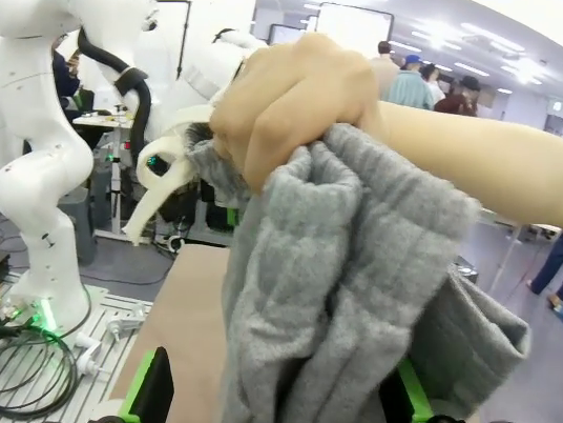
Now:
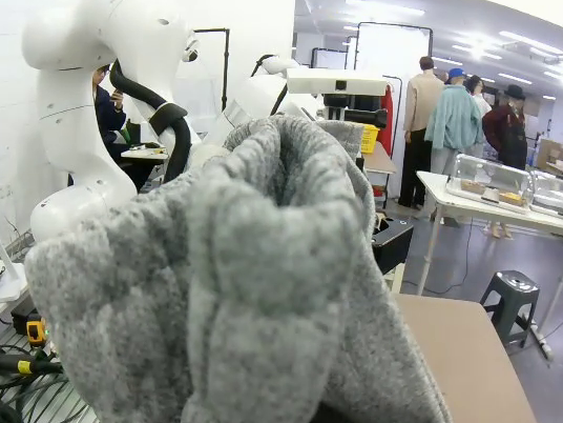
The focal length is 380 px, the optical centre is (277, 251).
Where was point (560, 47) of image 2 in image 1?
[521, 44]
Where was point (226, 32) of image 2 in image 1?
[188, 3]
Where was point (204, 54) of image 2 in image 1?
[163, 24]
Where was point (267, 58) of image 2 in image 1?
[226, 32]
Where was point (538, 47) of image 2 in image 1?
[499, 42]
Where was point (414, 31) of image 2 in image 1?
[375, 15]
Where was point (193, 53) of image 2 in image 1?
[153, 22]
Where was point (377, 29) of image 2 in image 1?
[339, 10]
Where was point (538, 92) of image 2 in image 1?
[494, 84]
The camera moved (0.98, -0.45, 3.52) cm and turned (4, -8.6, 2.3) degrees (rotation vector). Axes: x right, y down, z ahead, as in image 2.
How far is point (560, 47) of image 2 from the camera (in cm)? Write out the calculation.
Match in image 1: (521, 44)
Lens distortion: too large to triangulate
Depth: about 337.2 cm
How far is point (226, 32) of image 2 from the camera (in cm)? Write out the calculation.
Match in image 1: (188, 3)
Lens distortion: too large to triangulate
Depth: about 217.3 cm
